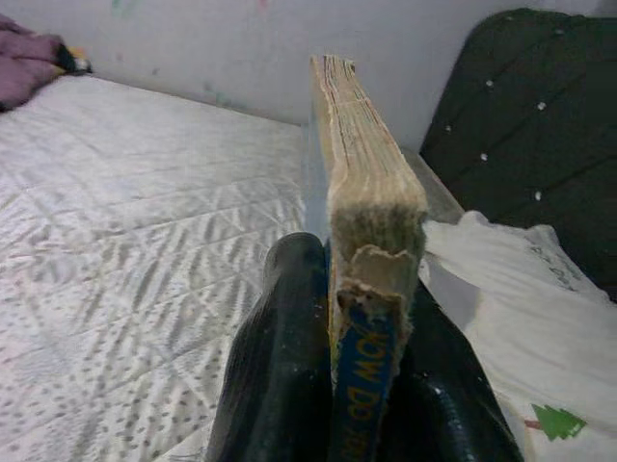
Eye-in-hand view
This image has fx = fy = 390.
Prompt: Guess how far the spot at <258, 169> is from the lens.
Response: 1.065 meters or so.

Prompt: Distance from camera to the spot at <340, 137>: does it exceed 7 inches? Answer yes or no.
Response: no

